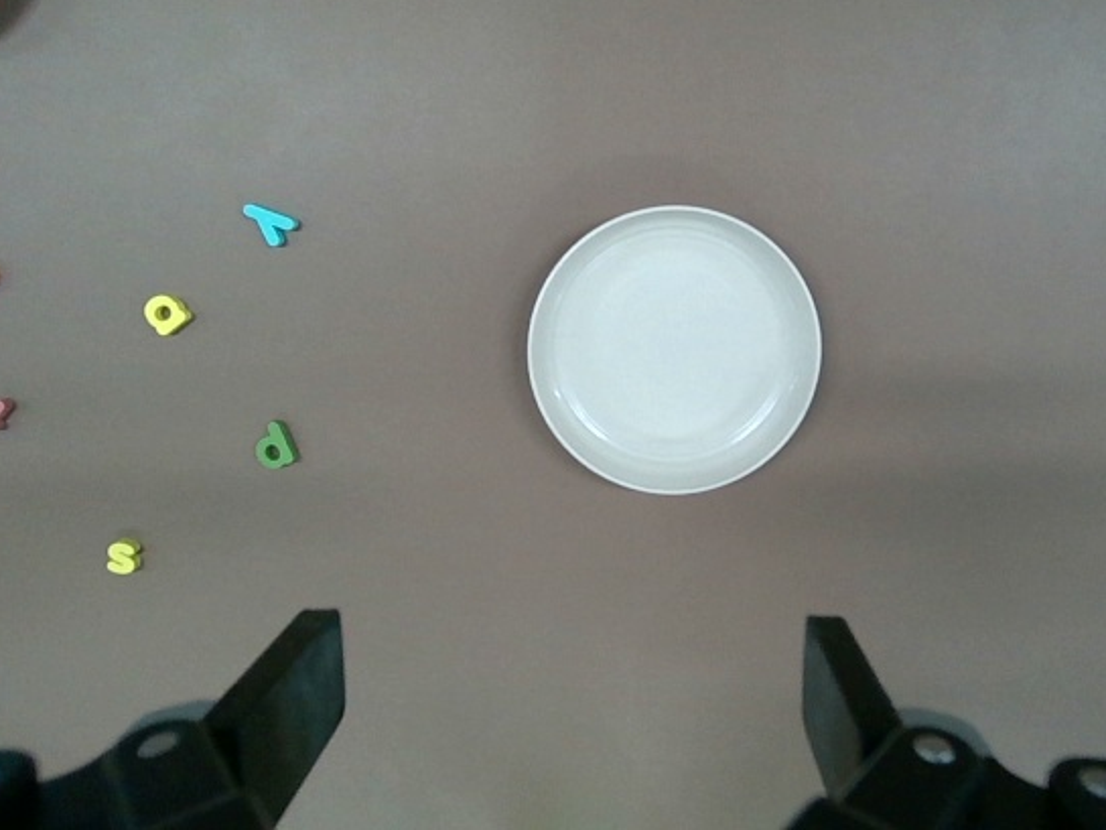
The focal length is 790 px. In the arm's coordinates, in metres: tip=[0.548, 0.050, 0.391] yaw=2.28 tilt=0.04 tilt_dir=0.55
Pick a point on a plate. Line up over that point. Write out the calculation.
Plate: pixel (674, 331)
Where the gripper would land: (614, 347)
Offset right in the image ≈ 0.042 m
Offset up in the image ≈ 0.010 m
Image right, in the arm's axes = (cos(yaw), sin(yaw)) = (cos(2.28), sin(2.28)) = (-0.651, 0.759)
Image up, in the arm's axes = (-sin(yaw), cos(yaw)) = (-0.759, -0.651)
Move = offset right × image right + offset up × image up = 0.042 × (-0.651, 0.759) + 0.010 × (-0.759, -0.651) = (-0.035, 0.025) m
Target = tip + move = (0.548, 0.050) + (-0.035, 0.025) = (0.513, 0.075) m
Distance to move = √((-0.035)² + 0.025²) = 0.043 m
Already lined up (within 0.02 m)? 0.043 ≥ 0.02, so no
